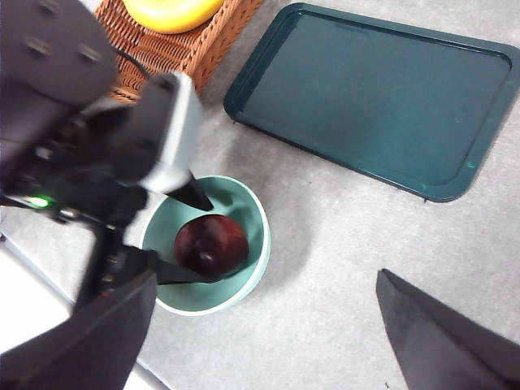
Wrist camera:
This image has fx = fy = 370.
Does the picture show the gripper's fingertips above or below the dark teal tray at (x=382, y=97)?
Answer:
below
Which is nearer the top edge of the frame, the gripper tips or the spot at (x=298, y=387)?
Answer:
the gripper tips
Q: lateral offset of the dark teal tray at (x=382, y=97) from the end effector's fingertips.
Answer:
right: 0.113 meters
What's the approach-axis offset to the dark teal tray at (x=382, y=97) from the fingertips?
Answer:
0.264 meters
